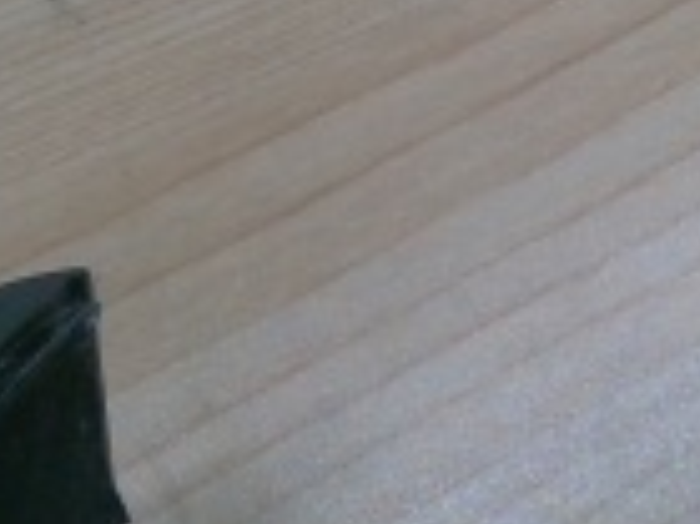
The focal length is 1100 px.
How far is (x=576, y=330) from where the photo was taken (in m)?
0.129

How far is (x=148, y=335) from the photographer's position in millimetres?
134

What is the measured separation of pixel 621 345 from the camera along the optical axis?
12.8 centimetres

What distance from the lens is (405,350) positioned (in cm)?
13.0

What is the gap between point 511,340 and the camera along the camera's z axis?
0.129 metres

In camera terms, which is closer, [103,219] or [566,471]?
[566,471]

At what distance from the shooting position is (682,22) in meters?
0.148

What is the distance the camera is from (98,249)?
14.1 cm

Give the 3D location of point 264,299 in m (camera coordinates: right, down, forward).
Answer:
(-0.010, 0.005, 0.135)

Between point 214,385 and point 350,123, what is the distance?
0.040 m

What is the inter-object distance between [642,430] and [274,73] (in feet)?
0.225

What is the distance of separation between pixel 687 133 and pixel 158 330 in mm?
72

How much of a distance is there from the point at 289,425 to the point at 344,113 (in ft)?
0.143

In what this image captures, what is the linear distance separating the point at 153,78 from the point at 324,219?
0.033 meters

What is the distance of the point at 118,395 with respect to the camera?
131mm

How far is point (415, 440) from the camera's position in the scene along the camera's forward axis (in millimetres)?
125

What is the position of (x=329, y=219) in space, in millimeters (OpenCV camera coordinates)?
(-2, -5, 139)

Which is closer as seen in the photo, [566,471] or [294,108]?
[566,471]

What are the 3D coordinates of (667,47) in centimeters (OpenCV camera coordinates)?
(4.4, -2.9, 14.7)

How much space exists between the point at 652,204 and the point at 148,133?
0.218 feet
